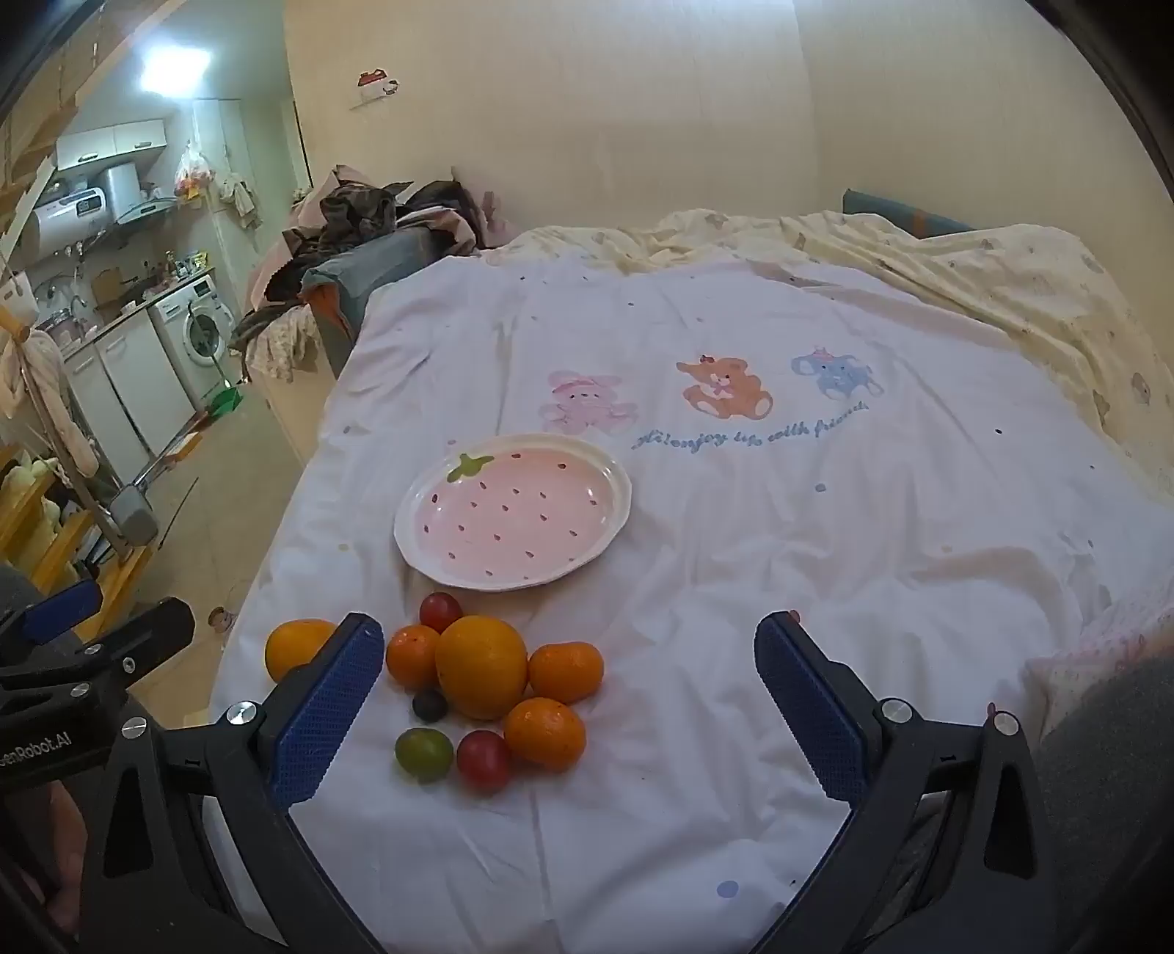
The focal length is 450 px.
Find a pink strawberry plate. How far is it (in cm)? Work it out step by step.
Pixel: (515, 511)
Edges: (394, 528), (631, 496)
Apparent span = sqrt((631 - 394)^2 + (528 - 496)^2) = 239 px
Real span ≈ 19.9 cm
Depth = focal length * real span / apparent span = 450 * 19.9 / 239 = 37.5 cm
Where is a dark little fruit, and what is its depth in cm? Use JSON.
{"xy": [430, 704], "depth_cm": 24.6}
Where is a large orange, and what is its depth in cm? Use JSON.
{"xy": [478, 650], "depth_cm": 24.1}
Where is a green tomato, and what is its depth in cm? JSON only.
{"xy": [422, 750], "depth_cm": 20.8}
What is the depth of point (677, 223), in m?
1.09
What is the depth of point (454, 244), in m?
1.00
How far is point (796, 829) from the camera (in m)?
0.16
